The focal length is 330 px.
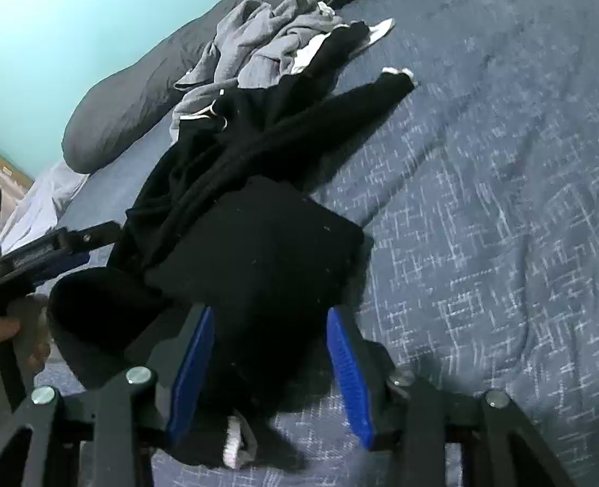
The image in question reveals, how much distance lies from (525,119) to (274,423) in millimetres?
275

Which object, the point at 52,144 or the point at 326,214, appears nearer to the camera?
the point at 326,214

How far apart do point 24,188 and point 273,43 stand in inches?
80.86

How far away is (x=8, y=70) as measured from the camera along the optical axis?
1035mm

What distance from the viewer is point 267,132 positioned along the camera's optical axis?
0.27 meters

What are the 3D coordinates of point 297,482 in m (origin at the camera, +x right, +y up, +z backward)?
(0.002, -0.132, -0.147)

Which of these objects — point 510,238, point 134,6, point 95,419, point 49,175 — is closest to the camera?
point 95,419

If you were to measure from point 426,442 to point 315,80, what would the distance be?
1.403 ft

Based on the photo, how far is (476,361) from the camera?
13.8 centimetres

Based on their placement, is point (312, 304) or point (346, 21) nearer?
point (312, 304)

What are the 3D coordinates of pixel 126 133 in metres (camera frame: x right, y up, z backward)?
(-0.574, 0.368, -0.950)

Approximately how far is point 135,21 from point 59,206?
2.707 feet

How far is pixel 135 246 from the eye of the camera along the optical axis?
0.28 metres

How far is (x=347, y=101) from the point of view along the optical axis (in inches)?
11.27

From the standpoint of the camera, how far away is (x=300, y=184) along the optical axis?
0.30 meters

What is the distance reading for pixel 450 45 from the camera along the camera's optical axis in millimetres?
307

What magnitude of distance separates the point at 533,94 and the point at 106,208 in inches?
33.10

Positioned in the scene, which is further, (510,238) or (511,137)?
(511,137)

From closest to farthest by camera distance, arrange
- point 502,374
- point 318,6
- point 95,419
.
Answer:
point 95,419 < point 502,374 < point 318,6

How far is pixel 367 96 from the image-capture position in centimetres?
28.7

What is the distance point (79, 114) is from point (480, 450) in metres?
1.40

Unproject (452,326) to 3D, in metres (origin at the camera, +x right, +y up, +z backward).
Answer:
(0.080, -0.043, -0.155)

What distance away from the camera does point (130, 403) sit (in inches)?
2.49
